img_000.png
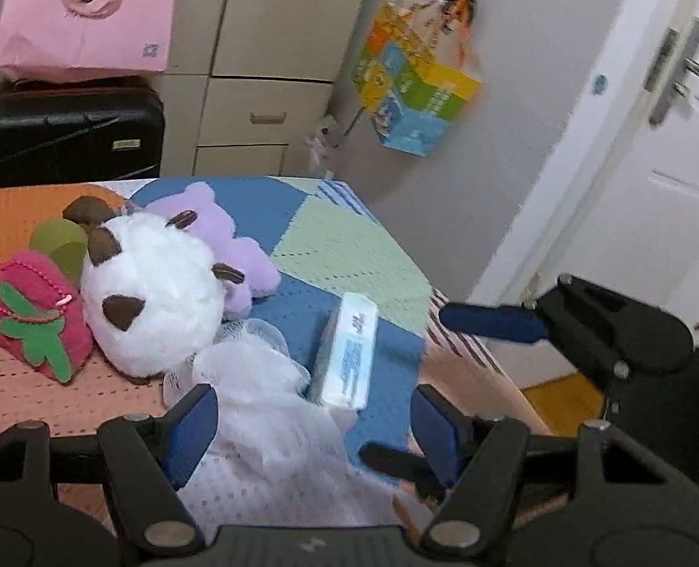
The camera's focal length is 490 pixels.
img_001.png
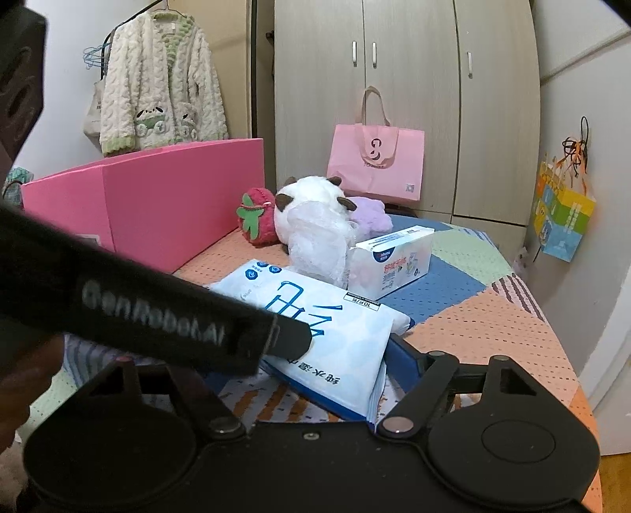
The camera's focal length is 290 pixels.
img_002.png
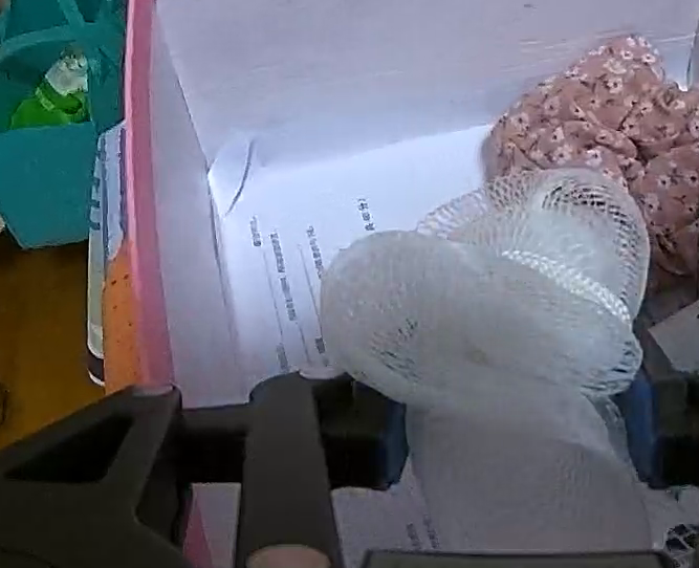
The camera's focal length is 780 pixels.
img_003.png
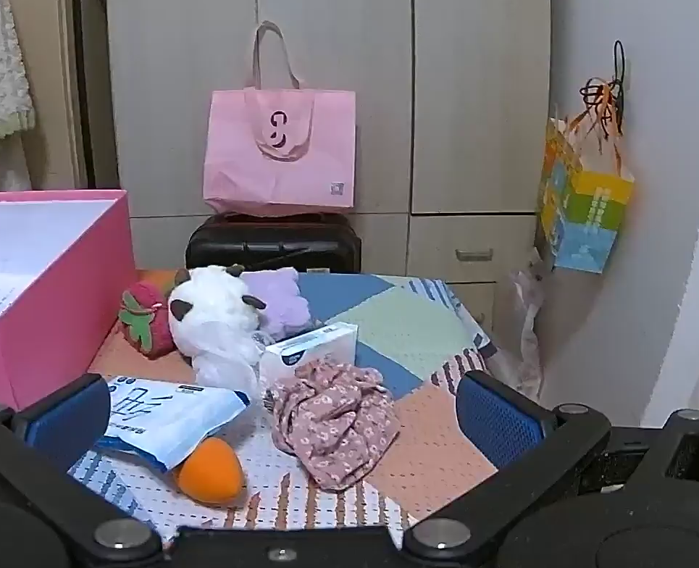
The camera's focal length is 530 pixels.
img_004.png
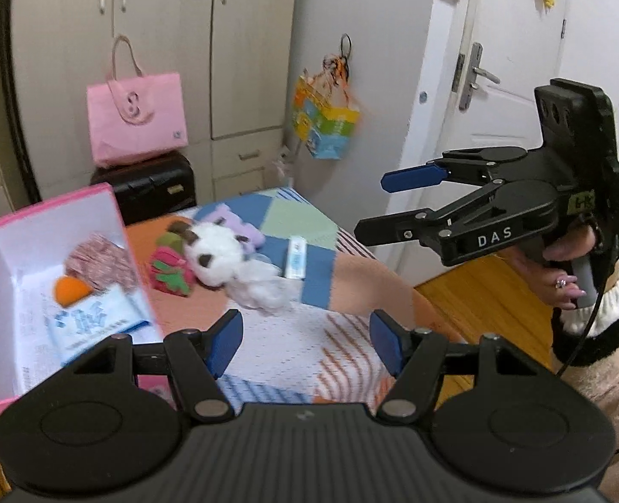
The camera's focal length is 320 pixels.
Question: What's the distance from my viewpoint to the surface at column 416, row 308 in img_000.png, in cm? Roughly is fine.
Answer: 36 centimetres

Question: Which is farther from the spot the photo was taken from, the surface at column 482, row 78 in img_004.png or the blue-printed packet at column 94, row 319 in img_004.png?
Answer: the surface at column 482, row 78 in img_004.png

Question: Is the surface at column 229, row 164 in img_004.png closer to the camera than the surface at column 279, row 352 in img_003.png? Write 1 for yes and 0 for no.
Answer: 0

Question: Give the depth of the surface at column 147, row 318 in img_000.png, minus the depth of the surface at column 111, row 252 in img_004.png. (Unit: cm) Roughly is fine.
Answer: -17 centimetres

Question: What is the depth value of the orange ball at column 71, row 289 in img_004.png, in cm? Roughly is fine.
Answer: 32 centimetres

